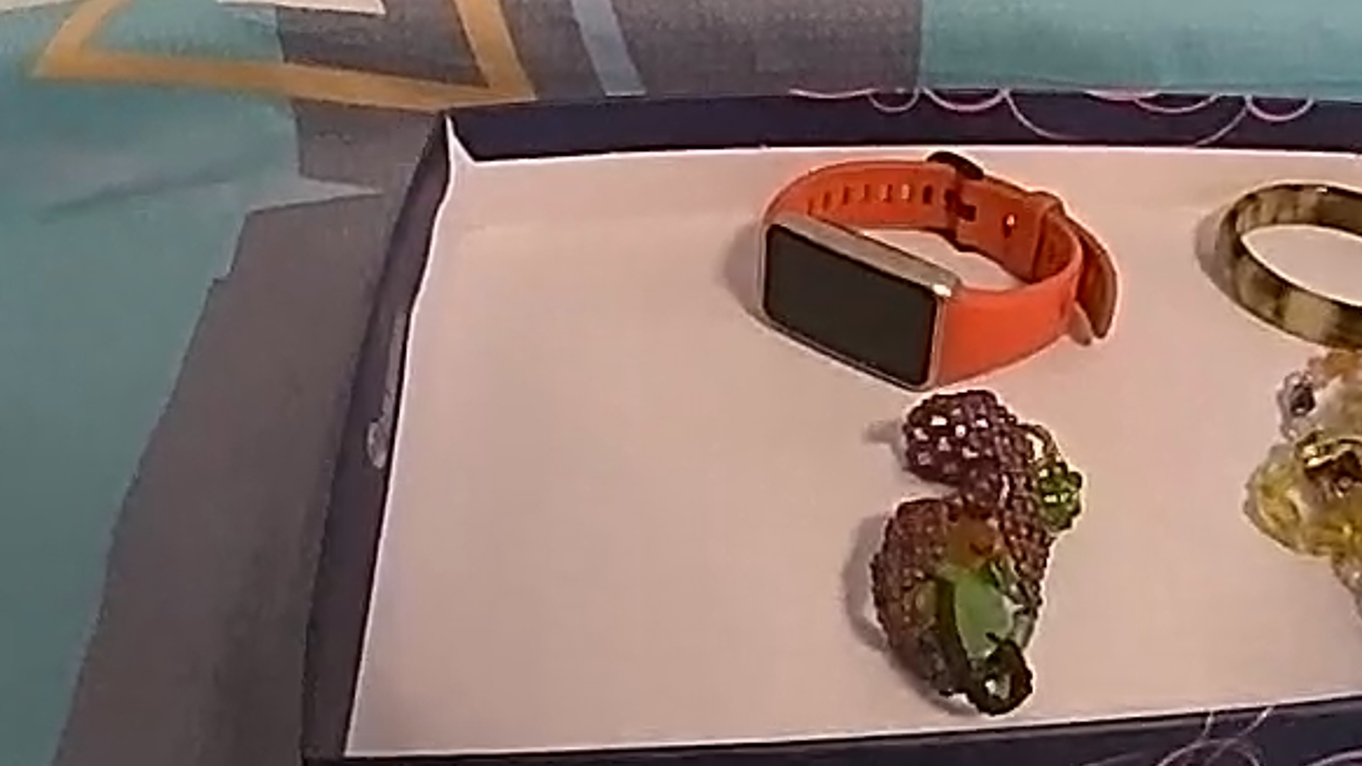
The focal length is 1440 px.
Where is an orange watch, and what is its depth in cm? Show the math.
Position in the image: (851, 293)
Edges: (760, 287), (1107, 253)
Size in the image = sqrt((1107 - 760)^2 + (287 - 253)^2) = 349 px
True size ≈ 7.1 cm
Distance = focal length * true size / size in the image = 1440 * 7.1 / 349 = 29.3 cm
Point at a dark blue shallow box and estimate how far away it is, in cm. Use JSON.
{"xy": [592, 631], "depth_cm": 22.6}
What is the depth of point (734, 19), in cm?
35.2
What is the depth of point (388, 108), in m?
0.35
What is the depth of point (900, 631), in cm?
22.0
